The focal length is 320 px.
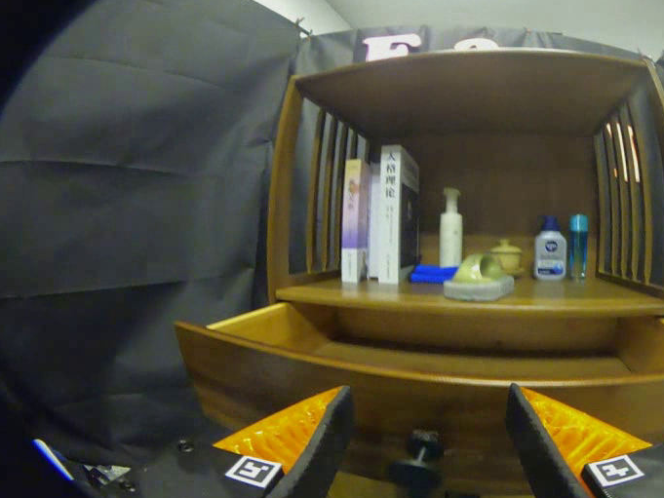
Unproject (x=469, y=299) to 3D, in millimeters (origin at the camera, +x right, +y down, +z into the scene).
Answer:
(158, 68, 343)

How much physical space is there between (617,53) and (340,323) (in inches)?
84.23

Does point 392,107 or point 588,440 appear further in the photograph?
point 392,107

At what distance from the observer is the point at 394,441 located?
0.18m

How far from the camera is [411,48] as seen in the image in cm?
130.5

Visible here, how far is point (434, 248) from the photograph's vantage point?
2.214ft

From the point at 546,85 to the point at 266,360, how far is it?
56.1cm

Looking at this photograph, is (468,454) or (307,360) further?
(307,360)

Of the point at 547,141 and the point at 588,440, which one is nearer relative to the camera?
the point at 588,440

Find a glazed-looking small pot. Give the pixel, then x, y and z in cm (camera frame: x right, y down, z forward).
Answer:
(507, 255), at (31.6, 1.2, 51.8)

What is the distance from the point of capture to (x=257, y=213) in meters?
1.07

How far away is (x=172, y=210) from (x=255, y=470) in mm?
982

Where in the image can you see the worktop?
(583, 298)

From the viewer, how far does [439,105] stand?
520 millimetres

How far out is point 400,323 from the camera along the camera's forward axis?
0.50 metres

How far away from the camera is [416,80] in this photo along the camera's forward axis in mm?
438

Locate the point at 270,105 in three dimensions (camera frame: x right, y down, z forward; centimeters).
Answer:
(-29.8, -65.9, 118.4)

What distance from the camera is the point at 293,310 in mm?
456

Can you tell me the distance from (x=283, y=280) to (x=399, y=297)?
18.2cm
